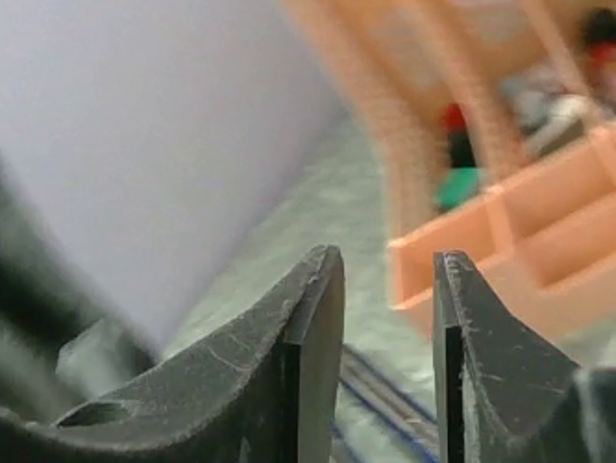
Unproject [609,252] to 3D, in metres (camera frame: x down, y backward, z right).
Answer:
(0.014, -0.511, 0.199)

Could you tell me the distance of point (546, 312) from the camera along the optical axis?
51.3cm

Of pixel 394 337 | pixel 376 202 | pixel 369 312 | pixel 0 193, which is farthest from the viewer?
pixel 376 202

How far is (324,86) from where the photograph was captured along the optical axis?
98.5 centimetres

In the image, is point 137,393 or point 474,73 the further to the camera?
point 474,73

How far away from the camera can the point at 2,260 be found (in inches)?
8.76

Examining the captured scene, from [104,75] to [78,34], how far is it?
4.6cm

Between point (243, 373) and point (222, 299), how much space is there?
784mm

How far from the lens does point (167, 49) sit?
0.87m

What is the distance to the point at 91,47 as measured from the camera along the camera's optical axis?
0.83 metres

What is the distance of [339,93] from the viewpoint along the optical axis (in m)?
1.00

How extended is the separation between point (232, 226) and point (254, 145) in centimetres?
9.7

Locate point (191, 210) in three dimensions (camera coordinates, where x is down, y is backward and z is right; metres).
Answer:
(-0.025, -0.907, -0.124)

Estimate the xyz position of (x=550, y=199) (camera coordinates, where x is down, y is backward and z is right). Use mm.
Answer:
(-22, -525, 163)

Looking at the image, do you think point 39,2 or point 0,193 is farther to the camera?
point 39,2

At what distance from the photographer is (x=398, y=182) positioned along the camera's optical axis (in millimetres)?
640

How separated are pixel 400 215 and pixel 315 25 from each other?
17.8cm

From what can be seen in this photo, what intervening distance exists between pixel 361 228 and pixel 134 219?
25.1cm

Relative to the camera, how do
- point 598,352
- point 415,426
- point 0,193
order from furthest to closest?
point 415,426 → point 598,352 → point 0,193

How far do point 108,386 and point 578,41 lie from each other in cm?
60.0

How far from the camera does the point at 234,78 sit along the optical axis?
920 millimetres

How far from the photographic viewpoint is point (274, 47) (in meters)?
0.94
